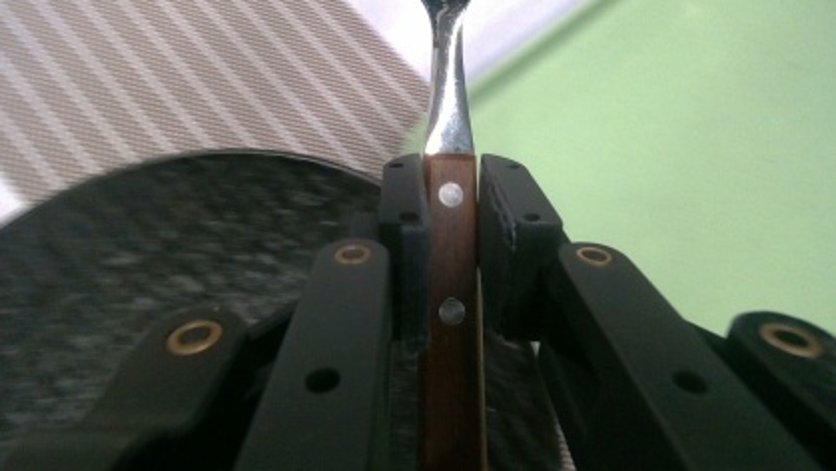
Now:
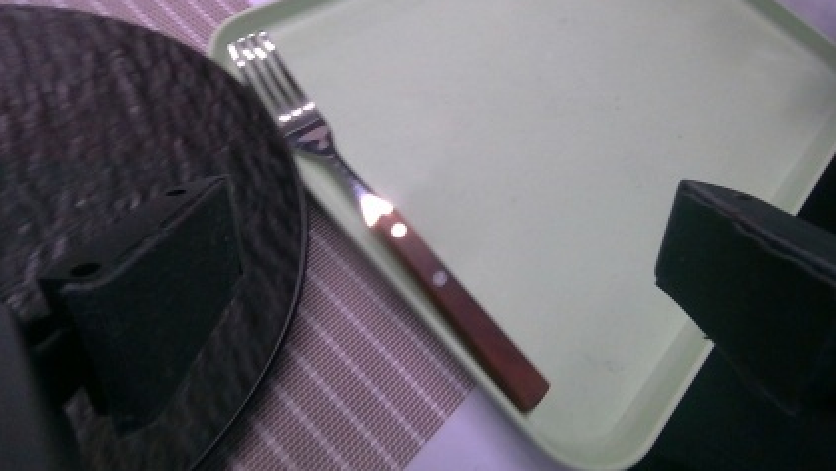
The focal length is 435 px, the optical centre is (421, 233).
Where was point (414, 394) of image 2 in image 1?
out of view
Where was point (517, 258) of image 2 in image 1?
hidden
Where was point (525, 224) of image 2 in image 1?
hidden
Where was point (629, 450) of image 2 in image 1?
out of view
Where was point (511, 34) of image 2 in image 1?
[732, 97]
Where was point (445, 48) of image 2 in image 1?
[657, 128]
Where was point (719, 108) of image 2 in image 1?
out of view
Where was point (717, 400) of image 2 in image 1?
out of view
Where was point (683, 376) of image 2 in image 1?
out of view
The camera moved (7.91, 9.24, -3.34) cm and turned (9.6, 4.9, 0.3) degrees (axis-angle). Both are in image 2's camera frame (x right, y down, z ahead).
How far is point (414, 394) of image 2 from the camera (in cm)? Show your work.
Match in image 1: out of view, so can't triangulate
Depth by eye ≈ 17.1 cm
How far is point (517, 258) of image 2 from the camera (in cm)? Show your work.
Match in image 1: hidden, so can't triangulate
Depth by eye ≈ 20.3 cm
